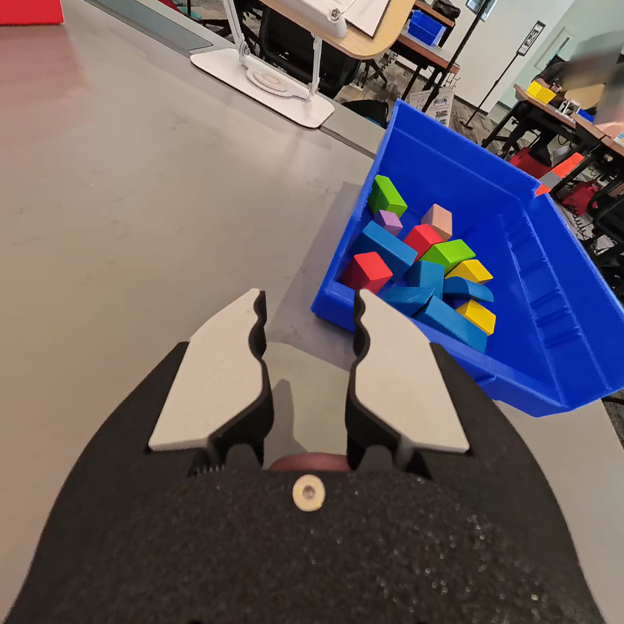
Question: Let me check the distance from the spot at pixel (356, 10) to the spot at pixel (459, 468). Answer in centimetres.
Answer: Approximately 48.0 centimetres

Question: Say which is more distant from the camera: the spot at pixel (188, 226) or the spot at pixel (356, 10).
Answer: The spot at pixel (356, 10)

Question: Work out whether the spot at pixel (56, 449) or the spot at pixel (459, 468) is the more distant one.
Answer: The spot at pixel (56, 449)

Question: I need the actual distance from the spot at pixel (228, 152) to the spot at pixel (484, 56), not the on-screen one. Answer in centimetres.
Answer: Approximately 690.3 centimetres

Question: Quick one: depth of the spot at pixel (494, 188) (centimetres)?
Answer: Approximately 34.8 centimetres

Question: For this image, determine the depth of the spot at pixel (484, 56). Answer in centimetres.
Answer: Approximately 464.8 centimetres

